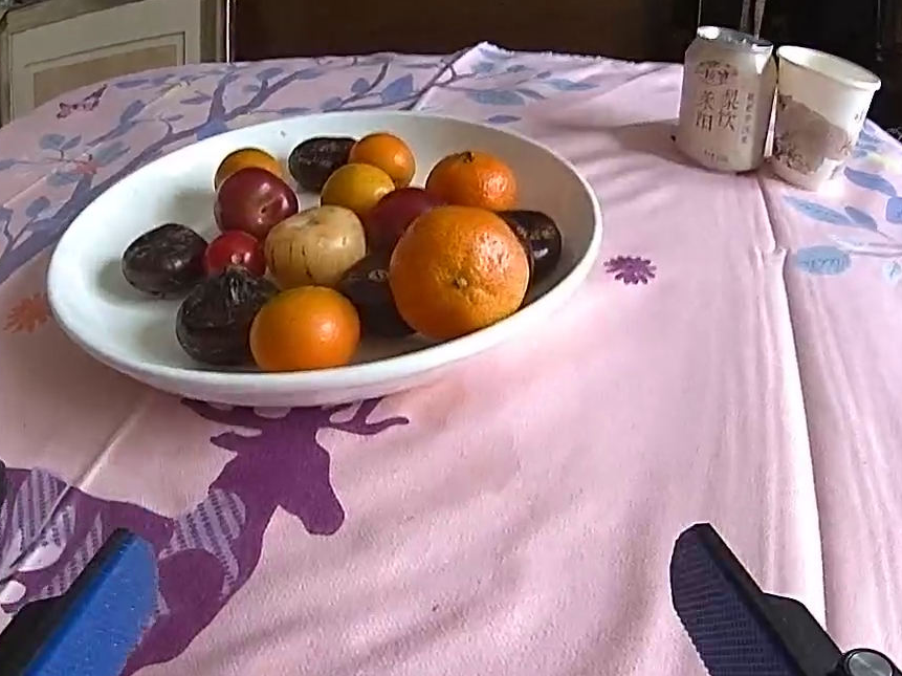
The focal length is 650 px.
Taking horizontal pixel position as a number rising toward the right, does the small orange at 304,330 score lower than the large orange at 461,264?
yes
Suppose the large orange at 461,264 is rotated so it points at the paper cup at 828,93. Does it then point left or right in the camera's view?
right
The small orange at 304,330 should sit in the middle of the final image. Adding canvas is not allowed, only trimming: which side, right or left?
right
If the paper cup and the small orange at 304,330 swapped places, would the paper cup end up farther from the camera than it is now?
no
If a level laser beam moves upward across the image from its bottom, which of the paper cup or the small orange at 304,330 does it cross first?
the small orange
